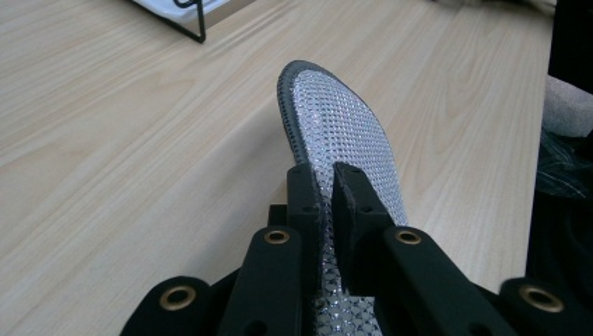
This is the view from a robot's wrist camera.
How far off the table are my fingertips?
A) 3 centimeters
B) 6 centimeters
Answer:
B)
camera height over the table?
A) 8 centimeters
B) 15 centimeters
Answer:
B)
